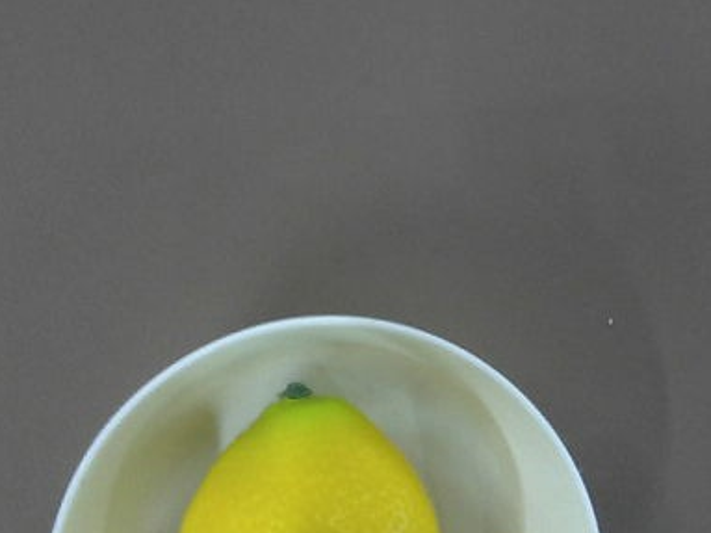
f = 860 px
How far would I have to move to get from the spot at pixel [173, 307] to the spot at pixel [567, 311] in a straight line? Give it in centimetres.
10.6 cm
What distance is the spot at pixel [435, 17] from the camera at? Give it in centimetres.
23.3 cm
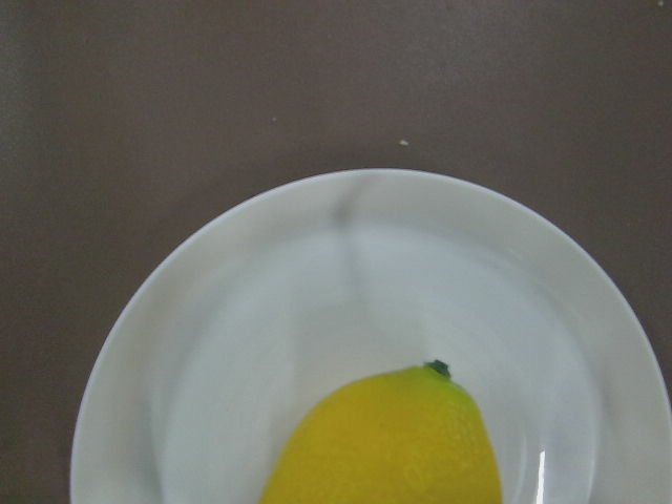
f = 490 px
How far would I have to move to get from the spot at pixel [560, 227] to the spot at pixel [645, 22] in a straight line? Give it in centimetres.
9.0 cm
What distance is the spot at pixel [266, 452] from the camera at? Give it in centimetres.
16.7 cm
